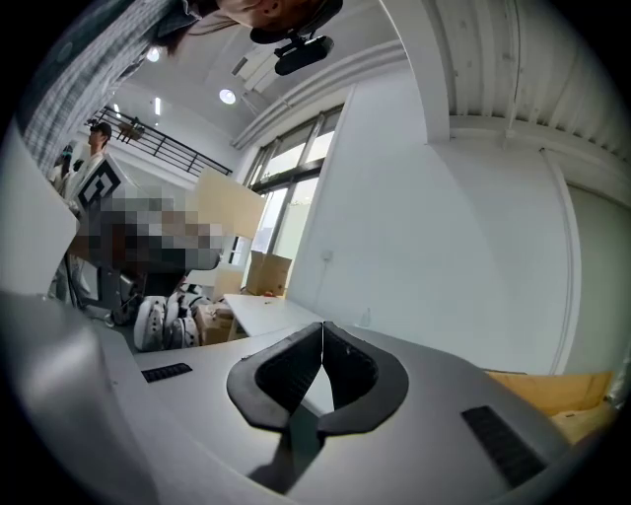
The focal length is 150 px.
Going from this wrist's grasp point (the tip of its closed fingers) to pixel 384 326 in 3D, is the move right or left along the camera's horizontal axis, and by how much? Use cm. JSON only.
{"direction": "right", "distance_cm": 42.7}

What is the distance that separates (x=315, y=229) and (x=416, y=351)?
4.139 feet

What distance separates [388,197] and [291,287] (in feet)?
3.961

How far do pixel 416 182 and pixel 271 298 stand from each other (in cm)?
153.4

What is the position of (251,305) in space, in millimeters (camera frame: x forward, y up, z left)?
(920, -366, 465)

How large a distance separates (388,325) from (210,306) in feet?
4.861

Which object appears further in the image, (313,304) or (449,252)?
(313,304)

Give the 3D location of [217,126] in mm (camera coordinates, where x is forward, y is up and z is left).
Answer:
(3797, 4513, 3753)

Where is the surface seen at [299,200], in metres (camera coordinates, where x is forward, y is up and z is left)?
(2.296, 0.805, 0.346)

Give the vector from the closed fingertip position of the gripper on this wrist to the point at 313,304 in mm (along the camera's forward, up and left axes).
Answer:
(1153, -413, 62)

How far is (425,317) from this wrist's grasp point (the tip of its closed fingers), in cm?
98.4

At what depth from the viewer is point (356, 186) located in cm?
129.2

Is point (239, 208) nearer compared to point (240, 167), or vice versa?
point (239, 208)

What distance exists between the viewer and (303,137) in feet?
9.479

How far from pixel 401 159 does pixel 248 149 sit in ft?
17.595

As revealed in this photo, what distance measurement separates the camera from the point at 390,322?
87.2cm

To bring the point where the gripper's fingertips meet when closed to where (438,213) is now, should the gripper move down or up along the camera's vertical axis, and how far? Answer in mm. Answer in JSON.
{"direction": "up", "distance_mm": 308}

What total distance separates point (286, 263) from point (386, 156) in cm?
145.4

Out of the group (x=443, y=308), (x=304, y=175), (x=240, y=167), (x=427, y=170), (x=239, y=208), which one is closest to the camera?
(x=443, y=308)

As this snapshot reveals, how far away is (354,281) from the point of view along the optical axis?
3.597 feet

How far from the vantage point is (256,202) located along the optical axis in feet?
6.747

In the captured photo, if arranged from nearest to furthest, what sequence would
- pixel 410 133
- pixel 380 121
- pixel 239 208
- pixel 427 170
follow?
pixel 427 170
pixel 410 133
pixel 380 121
pixel 239 208

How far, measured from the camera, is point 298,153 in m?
2.758

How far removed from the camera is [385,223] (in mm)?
1057

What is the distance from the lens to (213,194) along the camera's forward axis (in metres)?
1.544

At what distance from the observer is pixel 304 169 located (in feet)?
7.366

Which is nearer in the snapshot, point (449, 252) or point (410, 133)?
point (449, 252)
